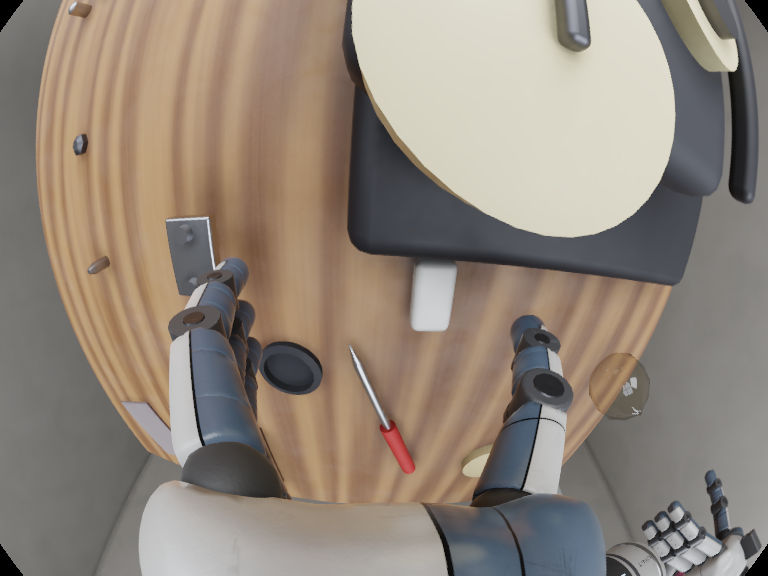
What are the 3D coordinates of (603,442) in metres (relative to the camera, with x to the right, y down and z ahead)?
(1.484, 1.044, 1.257)

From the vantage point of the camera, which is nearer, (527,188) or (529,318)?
(527,188)

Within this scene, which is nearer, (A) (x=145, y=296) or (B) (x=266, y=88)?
(B) (x=266, y=88)

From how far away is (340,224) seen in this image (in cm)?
16.9

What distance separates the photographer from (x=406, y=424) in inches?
9.92

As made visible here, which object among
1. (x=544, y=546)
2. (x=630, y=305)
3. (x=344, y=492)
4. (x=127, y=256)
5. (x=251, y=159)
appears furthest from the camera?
(x=344, y=492)

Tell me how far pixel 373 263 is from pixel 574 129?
0.473ft

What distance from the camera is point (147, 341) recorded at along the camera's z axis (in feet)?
0.70

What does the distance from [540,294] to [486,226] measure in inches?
3.75

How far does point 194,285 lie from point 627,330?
37.3cm

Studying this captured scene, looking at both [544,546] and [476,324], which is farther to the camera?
[476,324]

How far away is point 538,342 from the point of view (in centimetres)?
10.8

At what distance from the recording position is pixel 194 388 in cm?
4.5

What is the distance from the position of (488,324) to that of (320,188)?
154mm

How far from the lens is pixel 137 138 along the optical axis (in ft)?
0.43

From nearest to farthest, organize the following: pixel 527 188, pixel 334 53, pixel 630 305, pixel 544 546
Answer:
1. pixel 544 546
2. pixel 527 188
3. pixel 334 53
4. pixel 630 305

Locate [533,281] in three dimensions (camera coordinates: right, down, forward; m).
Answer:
(0.111, -0.005, 0.186)

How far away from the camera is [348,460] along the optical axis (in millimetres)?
285

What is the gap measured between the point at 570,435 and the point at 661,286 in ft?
0.75

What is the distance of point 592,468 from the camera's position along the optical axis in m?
1.22

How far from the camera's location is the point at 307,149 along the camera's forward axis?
149mm

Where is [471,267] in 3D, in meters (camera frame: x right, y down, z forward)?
(0.059, -0.014, 0.182)

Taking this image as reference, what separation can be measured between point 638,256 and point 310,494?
0.50 meters
